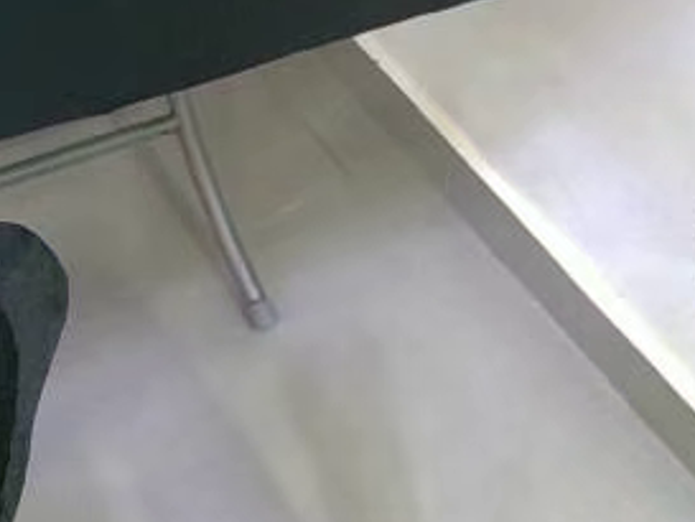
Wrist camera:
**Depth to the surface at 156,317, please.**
99.8 cm

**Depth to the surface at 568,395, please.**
103.8 cm

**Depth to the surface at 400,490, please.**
95.9 cm

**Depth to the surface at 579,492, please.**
98.7 cm

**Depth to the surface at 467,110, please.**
109.1 cm

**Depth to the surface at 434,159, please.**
114.9 cm

